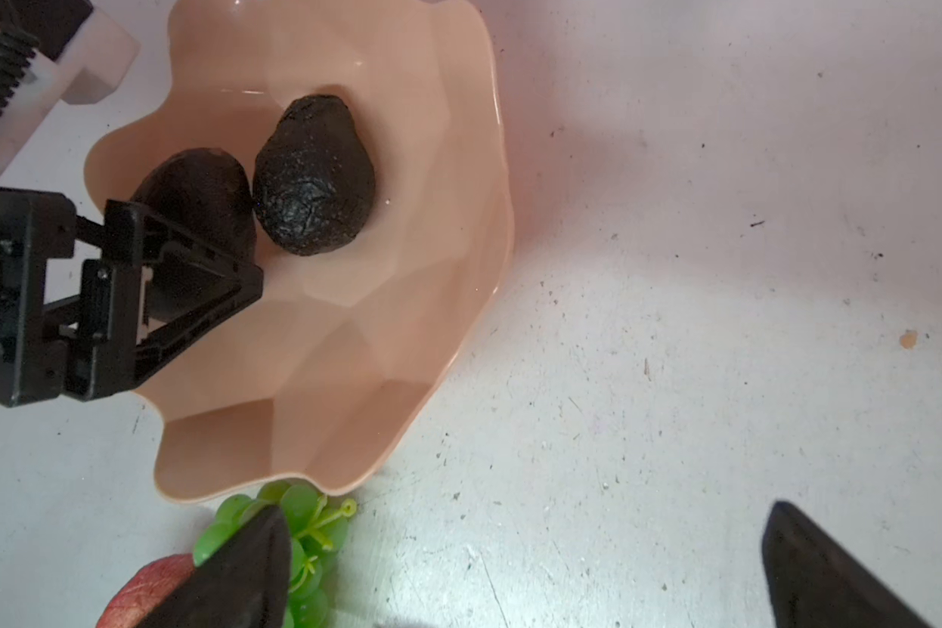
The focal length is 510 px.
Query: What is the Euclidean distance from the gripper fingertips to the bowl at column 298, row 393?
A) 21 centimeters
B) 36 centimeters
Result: A)
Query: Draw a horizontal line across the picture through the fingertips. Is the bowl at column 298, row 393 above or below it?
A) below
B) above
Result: B)
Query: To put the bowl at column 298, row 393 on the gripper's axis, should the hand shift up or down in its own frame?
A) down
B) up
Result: A)
